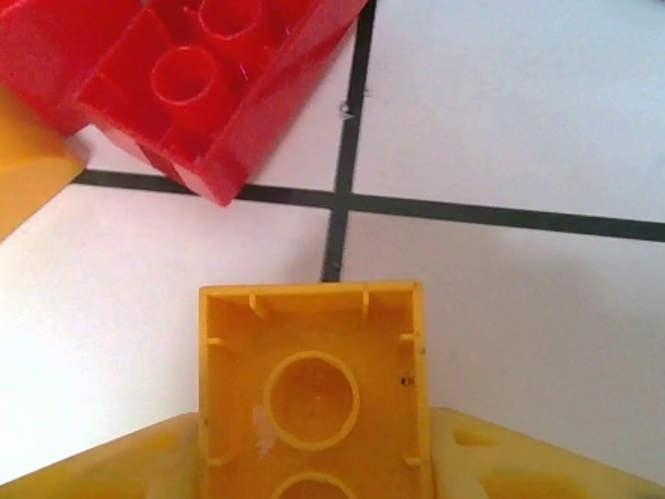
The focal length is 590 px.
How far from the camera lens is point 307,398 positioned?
3.43 inches

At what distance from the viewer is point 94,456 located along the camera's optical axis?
0.244 ft

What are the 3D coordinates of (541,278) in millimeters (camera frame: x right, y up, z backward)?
(40, -6, -116)

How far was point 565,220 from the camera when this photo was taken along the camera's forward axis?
0.388ft

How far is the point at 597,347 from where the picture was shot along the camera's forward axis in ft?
0.366

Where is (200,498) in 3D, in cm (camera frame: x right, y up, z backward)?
(-1.5, -2.8, -6.7)

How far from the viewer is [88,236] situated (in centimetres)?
12.6

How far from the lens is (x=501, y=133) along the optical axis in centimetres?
12.4

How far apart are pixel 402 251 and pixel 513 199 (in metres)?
0.025

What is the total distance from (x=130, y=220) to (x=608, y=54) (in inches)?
4.28

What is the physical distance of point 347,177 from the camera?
12.5 centimetres

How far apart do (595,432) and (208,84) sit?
94 mm

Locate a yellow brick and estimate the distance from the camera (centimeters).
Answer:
[310,387], 8.8 centimeters

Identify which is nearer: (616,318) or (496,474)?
(496,474)

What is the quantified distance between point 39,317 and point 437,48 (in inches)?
4.10

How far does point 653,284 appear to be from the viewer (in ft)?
0.373

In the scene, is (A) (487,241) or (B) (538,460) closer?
(B) (538,460)
